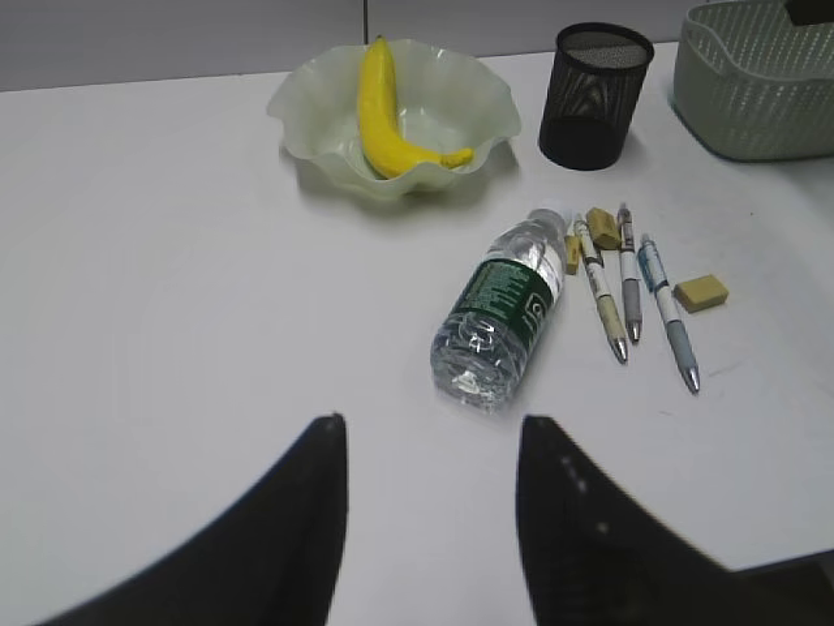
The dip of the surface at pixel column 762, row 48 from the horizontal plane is 79°.
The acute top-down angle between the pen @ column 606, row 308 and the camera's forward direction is 5°.
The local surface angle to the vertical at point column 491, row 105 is 38°.
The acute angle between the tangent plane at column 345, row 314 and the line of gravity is 90°.
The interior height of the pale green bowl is 0.052 metres.
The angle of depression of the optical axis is 49°.
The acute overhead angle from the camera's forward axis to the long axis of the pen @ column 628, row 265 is 8°.
